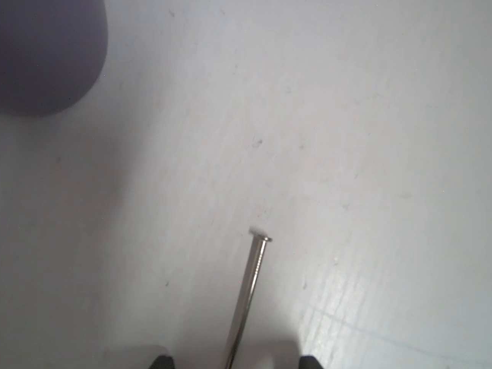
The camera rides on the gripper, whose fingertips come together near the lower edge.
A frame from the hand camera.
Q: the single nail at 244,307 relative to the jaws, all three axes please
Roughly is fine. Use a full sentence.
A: In gripper coordinates, the offset from the fingertips to the single nail at 244,307 is 1 millimeter to the right, 16 millimeters up and 12 millimeters forward.
